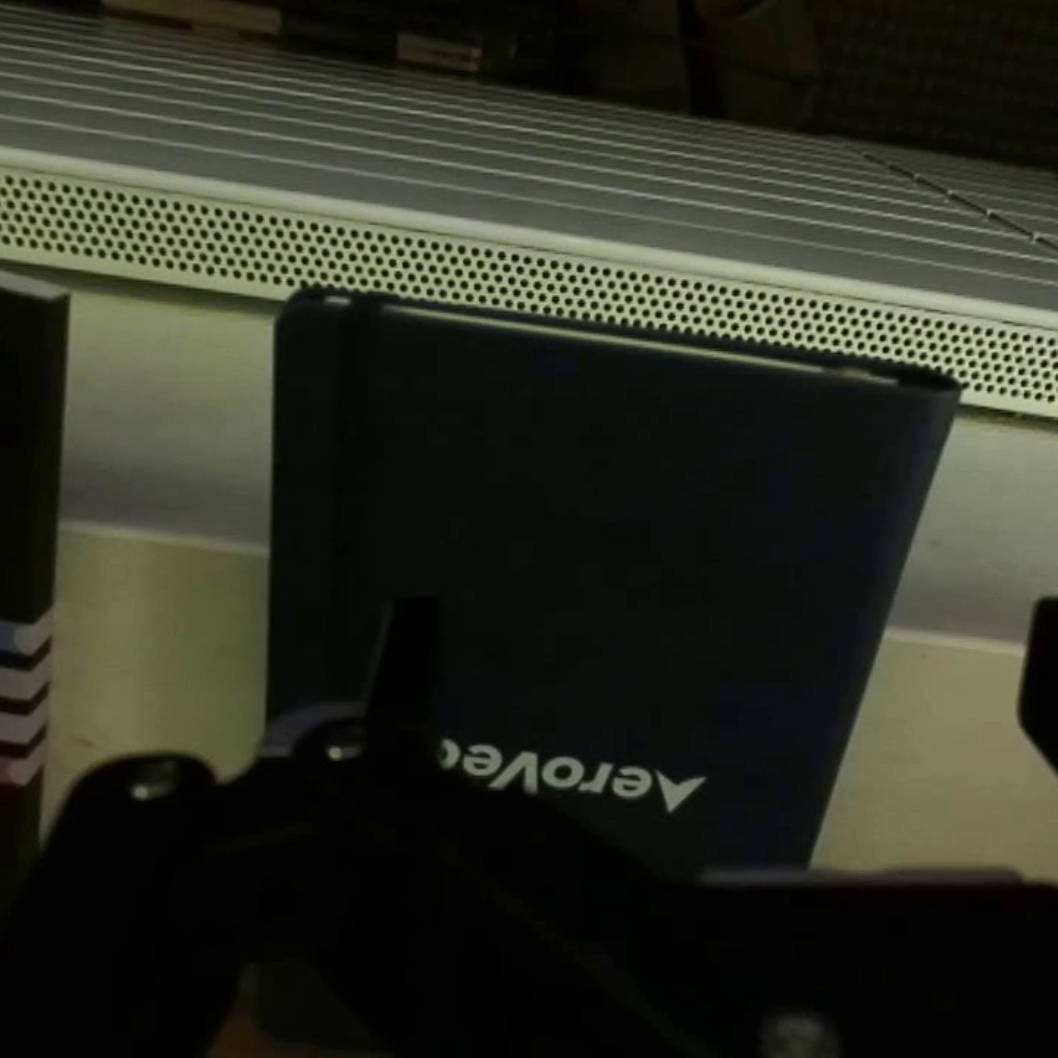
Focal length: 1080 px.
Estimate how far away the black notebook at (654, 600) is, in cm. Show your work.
Physical span ~ 13.8 cm
Edge pixels: (272, 552), (882, 630)
Span in the image = sqrt((882 - 272)**2 + (630 - 552)**2) = 615 px
Distance = focal length * physical span / span in the image = 1080 * 13.8 / 615 = 24.2 cm
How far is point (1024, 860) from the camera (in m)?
0.298
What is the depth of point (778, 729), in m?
0.257
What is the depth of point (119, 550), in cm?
25.9
